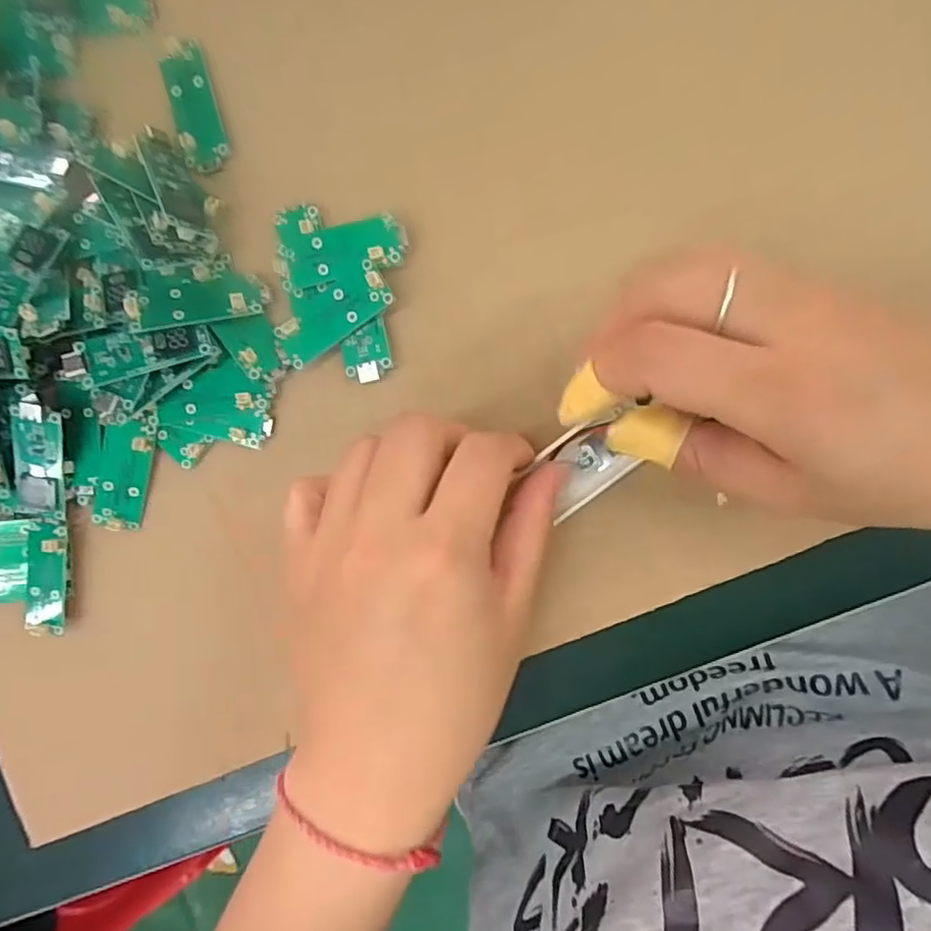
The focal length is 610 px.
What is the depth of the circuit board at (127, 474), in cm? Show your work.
Edges: (132, 420), (114, 529)
Real span ≈ 4.5 cm
Apparent span = √((132 - 114)² + (529 - 420)²) = 110 px
Depth = focal length · real span / apparent span = 610 · 4.5 / 110 = 25.0 cm
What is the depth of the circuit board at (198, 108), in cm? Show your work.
Edges: (176, 46), (214, 173)
Real span ≈ 5.2 cm
Apparent span = √((214 - 176)² + (173 - 46)²) = 133 px
Depth = focal length · real span / apparent span = 610 · 5.2 / 133 = 23.8 cm
